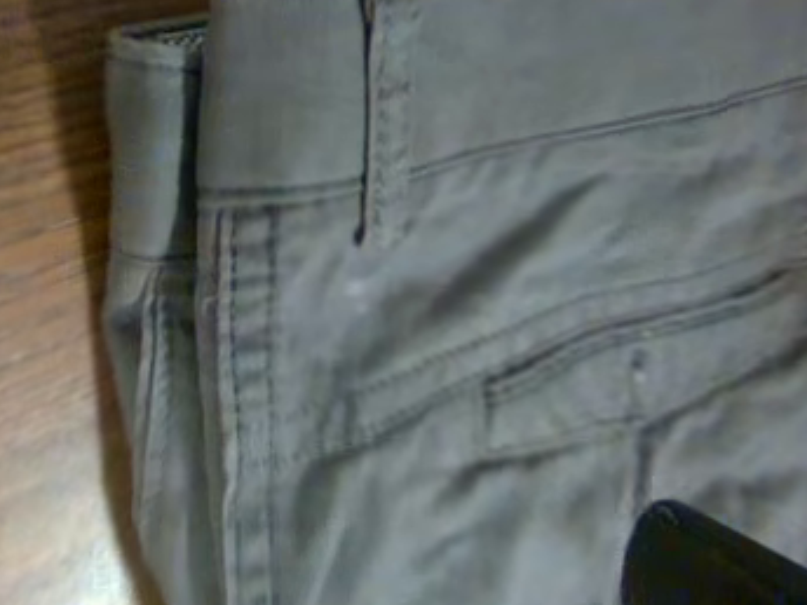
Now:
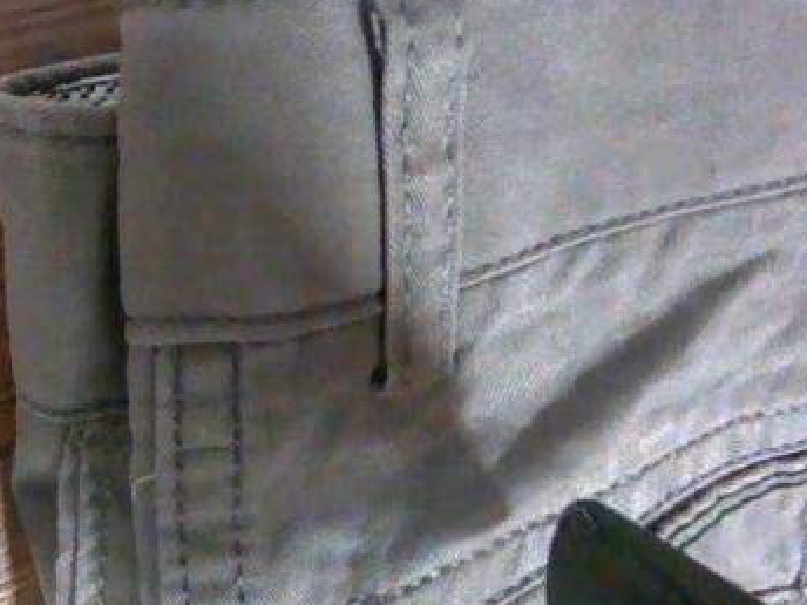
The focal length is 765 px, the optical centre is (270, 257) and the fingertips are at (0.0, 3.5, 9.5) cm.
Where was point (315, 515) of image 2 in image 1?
[316, 330]
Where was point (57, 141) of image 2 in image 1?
[162, 71]
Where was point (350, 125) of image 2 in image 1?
[350, 65]
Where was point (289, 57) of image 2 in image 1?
[316, 21]
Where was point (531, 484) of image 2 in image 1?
[450, 323]
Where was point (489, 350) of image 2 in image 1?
[425, 225]
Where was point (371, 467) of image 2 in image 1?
[352, 299]
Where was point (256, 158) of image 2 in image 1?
[294, 84]
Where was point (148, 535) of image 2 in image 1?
[210, 339]
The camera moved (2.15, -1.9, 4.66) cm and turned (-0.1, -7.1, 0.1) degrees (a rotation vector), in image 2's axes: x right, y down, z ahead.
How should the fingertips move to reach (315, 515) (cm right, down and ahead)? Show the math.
In image 1: (316, 330)
Lens distortion: small
Corrected for the turn = (316, 330) rotated by (0.1, 7.1, -0.1) degrees = (412, 330)
Disparity in y = 330 − 515 = -185 px
Pixels from centre = 330 − 257 = 73 px
Depth = (focal length × move down − pixels from centre × move ahead) ÷ disparity = (765 × (-1.9) − 73 × 4.66) ÷ (-185) = (-1453.5 − 340.18) ÷ (-185) = -1793.68 ÷ (-185) = 9.7 cm
Right of the camera = (x − centre x) × depth ÷ focal length = (315 − 270) × 9.7 ÷ 765 = 0.6 cm
Down from the camera = (y − centre y) × depth ÷ focal length = (515 − 257) × 9.7 ÷ 765 = 3.3 cm
Offset = (right, down, depth) − fingertips = (0.6, 3.3, 9.7) − (0.0, 3.5, 9.5) = (0.6, -0.2, 0.2) cm
If I closed now, would that point be between the fingertips? yes
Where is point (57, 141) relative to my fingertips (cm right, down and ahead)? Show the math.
In image 1: (162, 71)
Lens distortion: small
Corrected for the turn = (162, 71) rotated by (0.1, 7.1, -0.1) degrees = (257, 72)
Disparity in x = 257 − 57 = 200 px
Pixels from centre = 257 − 270 = -13 px
Depth = (focal length × move right − pixels from centre × move ahead) ÷ disparity = (765 × 2.15 − (-13) × 4.66) ÷ 200 = (1644.75 − (-60.58)) ÷ 200 = 1705.33 ÷ 200 = 8.5 cm
Right of the camera = (x − centre x) × depth ÷ focal length = (57 − 270) × 8.5 ÷ 765 = -2.4 cm
Down from the camera = (y − centre y) × depth ÷ focal length = (141 − 257) × 8.5 ÷ 765 = -1.3 cm
Offset = (right, down, depth) − fingertips = (-2.4, -1.3, 8.5) − (0.0, 3.5, 9.5) = (-2.4, -4.8, -1.0) cm
If I closed now, would that point be between the fingertips? no
